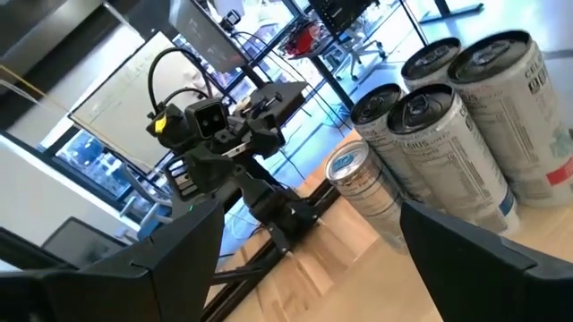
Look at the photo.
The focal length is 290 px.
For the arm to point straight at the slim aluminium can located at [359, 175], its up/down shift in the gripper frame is 51 mm down.
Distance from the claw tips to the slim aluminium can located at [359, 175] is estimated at 166 mm.
